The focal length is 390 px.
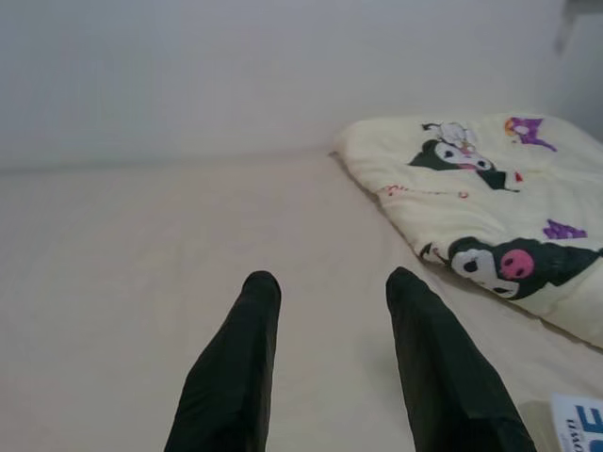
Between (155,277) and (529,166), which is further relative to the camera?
(529,166)

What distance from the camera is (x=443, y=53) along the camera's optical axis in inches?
33.69

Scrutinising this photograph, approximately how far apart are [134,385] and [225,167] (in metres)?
0.51

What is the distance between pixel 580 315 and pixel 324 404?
34.8 cm

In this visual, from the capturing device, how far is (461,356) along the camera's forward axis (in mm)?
70

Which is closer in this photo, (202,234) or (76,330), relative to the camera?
(76,330)

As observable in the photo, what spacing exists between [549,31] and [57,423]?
1165 mm

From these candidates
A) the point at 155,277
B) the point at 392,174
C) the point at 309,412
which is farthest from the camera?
the point at 392,174

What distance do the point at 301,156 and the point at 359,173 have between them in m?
0.17

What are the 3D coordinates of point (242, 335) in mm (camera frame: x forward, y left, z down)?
(74, 12, 21)

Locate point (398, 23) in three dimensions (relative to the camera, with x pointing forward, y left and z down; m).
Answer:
(0.811, -0.195, -0.429)

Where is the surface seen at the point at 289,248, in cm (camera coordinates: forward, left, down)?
(63.8, 2.8, 4.0)

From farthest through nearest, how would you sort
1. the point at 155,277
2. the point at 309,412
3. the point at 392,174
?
the point at 392,174
the point at 155,277
the point at 309,412

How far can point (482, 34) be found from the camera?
853 millimetres

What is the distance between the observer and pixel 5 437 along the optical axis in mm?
398

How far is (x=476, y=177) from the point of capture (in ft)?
2.44

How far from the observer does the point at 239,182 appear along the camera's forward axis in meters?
0.80

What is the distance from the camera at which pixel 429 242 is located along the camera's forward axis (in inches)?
23.38

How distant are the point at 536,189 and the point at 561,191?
52 mm

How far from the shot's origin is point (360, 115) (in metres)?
0.89

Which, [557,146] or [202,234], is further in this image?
[557,146]

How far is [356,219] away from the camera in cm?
71.0

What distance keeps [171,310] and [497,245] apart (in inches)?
18.08
